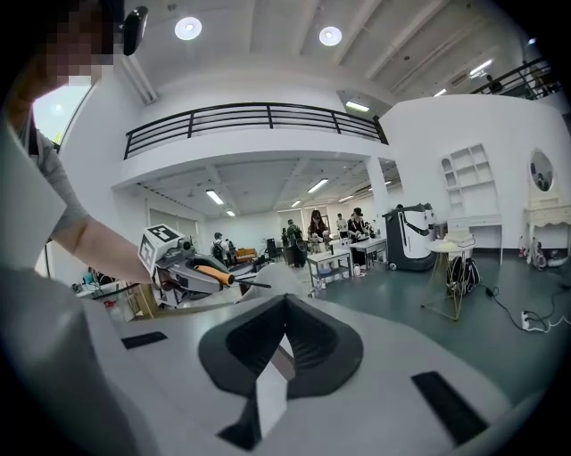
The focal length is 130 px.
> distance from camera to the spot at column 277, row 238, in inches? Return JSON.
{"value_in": 231.9}
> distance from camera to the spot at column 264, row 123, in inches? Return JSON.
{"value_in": 84.2}
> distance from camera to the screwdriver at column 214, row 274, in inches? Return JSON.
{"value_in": 8.3}
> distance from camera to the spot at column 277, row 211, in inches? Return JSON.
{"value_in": 232.7}
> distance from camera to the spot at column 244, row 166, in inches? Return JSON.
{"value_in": 105.1}
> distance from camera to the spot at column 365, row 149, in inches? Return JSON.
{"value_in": 96.6}
